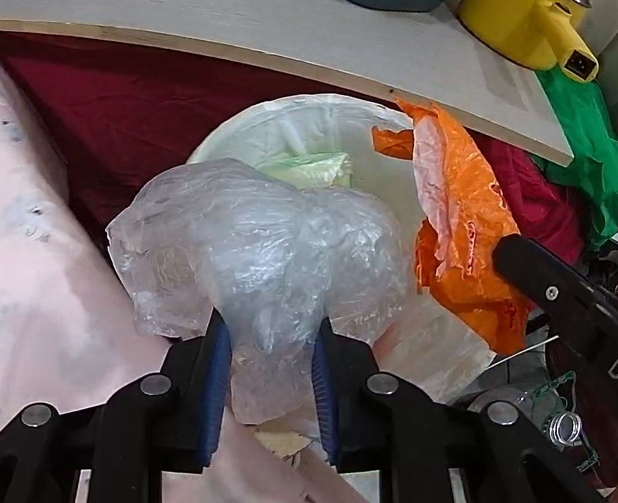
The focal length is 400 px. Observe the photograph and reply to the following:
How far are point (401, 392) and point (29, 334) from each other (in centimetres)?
20.7

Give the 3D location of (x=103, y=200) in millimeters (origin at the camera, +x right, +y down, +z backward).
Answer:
(-404, -93, -709)

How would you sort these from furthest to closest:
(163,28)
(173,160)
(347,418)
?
(173,160)
(163,28)
(347,418)

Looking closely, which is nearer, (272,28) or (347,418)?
(347,418)

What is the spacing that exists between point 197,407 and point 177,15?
37.1cm

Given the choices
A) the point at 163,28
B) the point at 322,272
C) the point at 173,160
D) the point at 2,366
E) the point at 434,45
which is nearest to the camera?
the point at 322,272

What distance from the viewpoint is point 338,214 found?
0.12 meters

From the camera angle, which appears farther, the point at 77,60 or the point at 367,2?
the point at 77,60

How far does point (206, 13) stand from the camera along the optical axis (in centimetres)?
33.1

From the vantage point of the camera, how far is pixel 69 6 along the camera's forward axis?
0.31m

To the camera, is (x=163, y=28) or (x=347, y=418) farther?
(x=163, y=28)

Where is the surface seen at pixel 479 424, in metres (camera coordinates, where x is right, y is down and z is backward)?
(0.035, 0.036, -0.071)

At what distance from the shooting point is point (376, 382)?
0.08 metres

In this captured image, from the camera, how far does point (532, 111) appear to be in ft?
1.20

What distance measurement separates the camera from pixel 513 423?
0.07 metres

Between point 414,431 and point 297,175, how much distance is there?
11.18 inches

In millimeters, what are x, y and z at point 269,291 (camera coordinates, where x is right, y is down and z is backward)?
(-10, 11, -105)

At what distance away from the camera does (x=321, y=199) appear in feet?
0.40

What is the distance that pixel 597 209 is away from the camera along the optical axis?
0.52 metres

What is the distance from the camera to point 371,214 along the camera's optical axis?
0.12 meters

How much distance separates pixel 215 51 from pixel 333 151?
0.14m

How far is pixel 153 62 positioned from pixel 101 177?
0.30 metres
